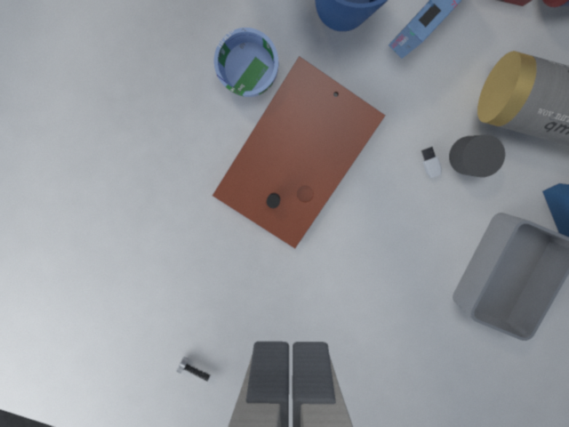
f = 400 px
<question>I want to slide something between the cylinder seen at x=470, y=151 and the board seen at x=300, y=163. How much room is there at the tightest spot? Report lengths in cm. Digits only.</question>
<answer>8</answer>
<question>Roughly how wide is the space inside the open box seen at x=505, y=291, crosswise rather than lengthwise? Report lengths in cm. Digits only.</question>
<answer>7</answer>
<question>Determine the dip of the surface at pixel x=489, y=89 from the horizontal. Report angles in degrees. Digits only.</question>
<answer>90</answer>
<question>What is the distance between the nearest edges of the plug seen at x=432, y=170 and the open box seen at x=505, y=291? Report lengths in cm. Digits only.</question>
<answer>8</answer>
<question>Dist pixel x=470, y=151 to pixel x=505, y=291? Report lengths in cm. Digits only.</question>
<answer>18</answer>
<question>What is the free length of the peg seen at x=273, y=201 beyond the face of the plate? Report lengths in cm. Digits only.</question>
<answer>2</answer>
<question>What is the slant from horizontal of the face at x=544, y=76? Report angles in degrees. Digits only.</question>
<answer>18</answer>
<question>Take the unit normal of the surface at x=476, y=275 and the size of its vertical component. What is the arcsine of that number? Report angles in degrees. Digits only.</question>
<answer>0</answer>
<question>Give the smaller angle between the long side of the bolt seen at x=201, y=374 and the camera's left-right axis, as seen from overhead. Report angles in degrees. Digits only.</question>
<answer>28</answer>
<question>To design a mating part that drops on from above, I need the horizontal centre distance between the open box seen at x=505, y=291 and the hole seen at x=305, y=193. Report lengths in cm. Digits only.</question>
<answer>25</answer>
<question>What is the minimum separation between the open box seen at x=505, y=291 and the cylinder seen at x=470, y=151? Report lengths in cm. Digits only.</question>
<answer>5</answer>
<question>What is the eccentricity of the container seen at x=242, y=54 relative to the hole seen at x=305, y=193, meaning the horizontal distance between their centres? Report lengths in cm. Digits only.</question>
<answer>15</answer>
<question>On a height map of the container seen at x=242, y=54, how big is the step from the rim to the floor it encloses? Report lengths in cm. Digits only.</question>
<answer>3</answer>
